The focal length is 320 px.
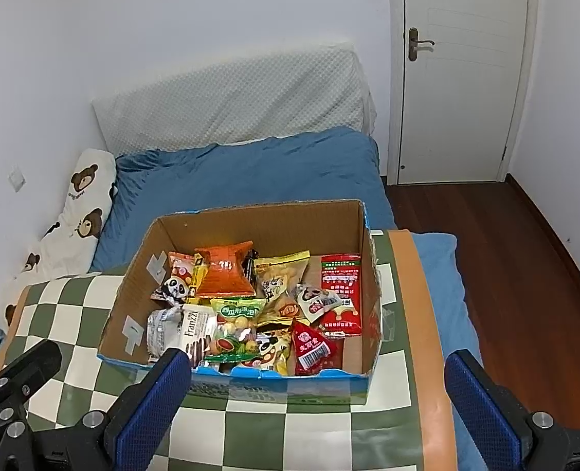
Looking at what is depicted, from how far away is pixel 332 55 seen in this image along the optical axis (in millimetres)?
1377

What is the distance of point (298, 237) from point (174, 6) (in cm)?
150.4

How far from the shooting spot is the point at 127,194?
4.676ft

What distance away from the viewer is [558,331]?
1.050 meters

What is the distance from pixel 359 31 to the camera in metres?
1.330

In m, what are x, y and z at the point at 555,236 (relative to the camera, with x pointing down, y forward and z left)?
(-0.031, 1.389, -1.550)

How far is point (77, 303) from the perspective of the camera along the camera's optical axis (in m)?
0.495

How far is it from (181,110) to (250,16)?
610 millimetres

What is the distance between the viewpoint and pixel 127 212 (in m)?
1.332

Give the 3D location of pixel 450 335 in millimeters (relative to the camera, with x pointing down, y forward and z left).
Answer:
(134, 377, -216)

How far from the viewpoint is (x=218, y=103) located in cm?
154.2

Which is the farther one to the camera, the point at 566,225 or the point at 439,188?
the point at 439,188

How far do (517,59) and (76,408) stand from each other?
2.287m

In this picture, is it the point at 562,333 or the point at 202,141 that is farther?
the point at 202,141

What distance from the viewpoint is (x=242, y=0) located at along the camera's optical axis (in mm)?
1229

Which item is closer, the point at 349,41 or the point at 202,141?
the point at 349,41

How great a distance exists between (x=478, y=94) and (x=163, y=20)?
1764mm

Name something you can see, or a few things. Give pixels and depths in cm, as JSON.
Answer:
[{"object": "white door", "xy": [463, 47], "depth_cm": 130.1}, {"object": "bear-print pillow", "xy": [72, 221], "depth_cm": 120.8}, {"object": "red packet", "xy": [342, 293], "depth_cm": 44.4}, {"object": "cardboard box", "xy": [134, 273], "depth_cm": 43.3}, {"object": "blue sheet", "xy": [247, 175], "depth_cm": 138.3}, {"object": "white Franzzi pack", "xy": [193, 329], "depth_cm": 40.1}]
